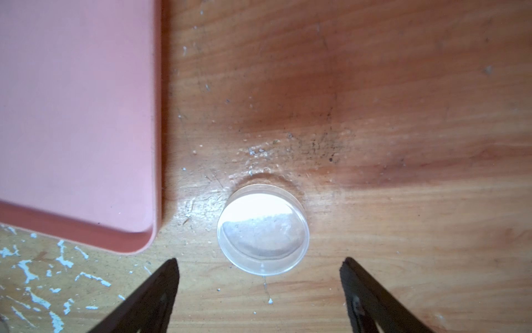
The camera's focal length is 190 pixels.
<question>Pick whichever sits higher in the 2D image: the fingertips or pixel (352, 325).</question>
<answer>In the 2D image, the fingertips appear higher than pixel (352, 325).</answer>
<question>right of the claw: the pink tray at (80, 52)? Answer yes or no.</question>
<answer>No</answer>
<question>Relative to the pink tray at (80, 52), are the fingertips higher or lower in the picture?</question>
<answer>In the picture, the fingertips appear lower than the pink tray at (80, 52).</answer>
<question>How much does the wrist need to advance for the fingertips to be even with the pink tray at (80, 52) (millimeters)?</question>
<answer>About 63mm along the axis.</answer>
